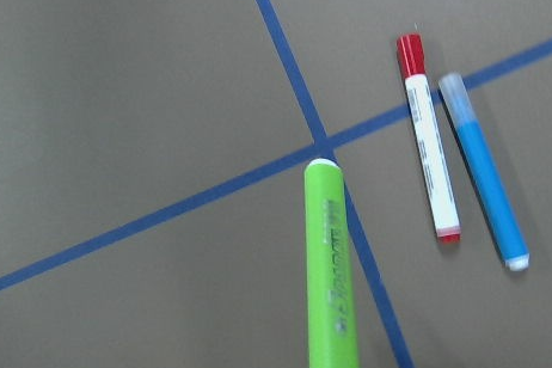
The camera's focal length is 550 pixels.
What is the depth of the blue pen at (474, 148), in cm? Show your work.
Real span ≈ 13.7 cm
Opposite edges: (446, 75), (521, 270)
Apparent span = sqrt((521 - 446)^2 + (270 - 75)^2) = 209 px
Depth = focal length * real span / apparent span = 550 * 13.7 / 209 = 36.1 cm
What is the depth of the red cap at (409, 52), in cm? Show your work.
Real span ≈ 2.8 cm
Opposite edges: (406, 34), (414, 73)
Apparent span = sqrt((414 - 406)^2 + (73 - 34)^2) = 40 px
Depth = focal length * real span / apparent span = 550 * 2.8 / 40 = 38.5 cm
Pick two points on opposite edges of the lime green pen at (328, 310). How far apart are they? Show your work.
Real span ≈ 1.5 cm
Opposite edges: (309, 312), (354, 309)
Apparent span = sqrt((354 - 309)^2 + (312 - 309)^2) = 45 px
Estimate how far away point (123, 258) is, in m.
0.432
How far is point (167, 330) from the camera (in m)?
0.414
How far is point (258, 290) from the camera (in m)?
0.401
